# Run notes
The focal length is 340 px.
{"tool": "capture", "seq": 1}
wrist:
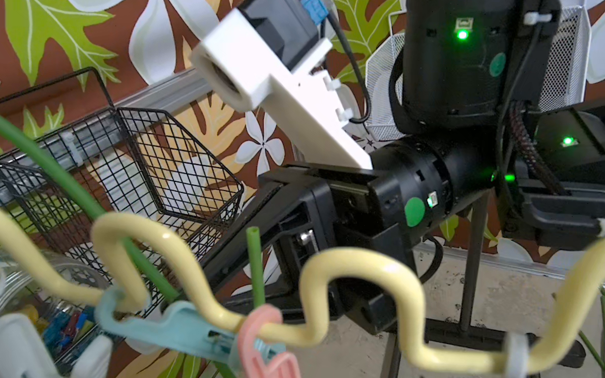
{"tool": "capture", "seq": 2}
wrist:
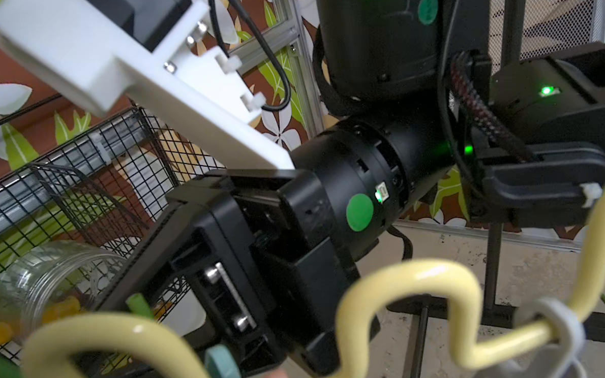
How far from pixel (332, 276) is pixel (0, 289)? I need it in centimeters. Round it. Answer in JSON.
{"result_cm": 30}

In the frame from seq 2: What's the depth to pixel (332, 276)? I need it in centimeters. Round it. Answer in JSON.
{"result_cm": 11}

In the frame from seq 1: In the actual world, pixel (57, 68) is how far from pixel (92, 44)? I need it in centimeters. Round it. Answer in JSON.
{"result_cm": 4}

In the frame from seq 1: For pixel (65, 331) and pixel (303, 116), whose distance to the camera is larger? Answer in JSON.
{"result": "pixel (65, 331)"}

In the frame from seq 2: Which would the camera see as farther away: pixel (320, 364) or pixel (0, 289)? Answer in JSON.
{"result": "pixel (0, 289)"}

